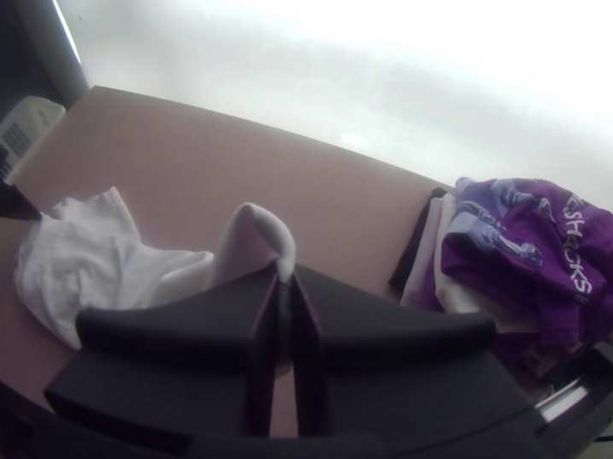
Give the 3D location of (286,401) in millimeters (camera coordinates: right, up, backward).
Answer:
(-20, -205, -303)

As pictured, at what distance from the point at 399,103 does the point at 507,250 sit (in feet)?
1.173

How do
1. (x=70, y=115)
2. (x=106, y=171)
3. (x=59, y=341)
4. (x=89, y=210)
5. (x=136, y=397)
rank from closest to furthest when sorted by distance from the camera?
(x=136, y=397)
(x=59, y=341)
(x=89, y=210)
(x=106, y=171)
(x=70, y=115)

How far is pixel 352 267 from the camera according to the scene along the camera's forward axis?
38.5 centimetres

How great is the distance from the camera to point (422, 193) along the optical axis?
1.437 feet

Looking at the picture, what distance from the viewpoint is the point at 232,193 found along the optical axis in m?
0.435

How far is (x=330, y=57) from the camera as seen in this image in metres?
0.463

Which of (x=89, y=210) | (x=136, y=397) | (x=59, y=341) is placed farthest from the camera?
(x=89, y=210)

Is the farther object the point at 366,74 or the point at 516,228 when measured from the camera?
the point at 366,74

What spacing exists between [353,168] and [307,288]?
16.14 inches

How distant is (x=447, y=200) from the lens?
351mm

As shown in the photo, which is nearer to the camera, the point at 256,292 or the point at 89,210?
the point at 256,292

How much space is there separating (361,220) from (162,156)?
14.18 inches

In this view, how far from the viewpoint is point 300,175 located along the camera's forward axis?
17.76 inches

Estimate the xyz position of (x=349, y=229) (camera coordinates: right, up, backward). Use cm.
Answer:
(6.1, 0.0, -41.1)

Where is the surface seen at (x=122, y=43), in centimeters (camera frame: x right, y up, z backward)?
(-53.3, 52.6, -59.3)

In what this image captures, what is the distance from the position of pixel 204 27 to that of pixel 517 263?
0.675 m

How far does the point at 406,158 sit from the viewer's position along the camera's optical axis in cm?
58.8

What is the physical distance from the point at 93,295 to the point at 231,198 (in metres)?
0.254

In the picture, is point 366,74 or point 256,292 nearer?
point 256,292

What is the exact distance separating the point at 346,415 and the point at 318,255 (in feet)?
1.176

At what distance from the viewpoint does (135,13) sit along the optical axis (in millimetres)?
484

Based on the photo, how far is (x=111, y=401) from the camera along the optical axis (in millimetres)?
29
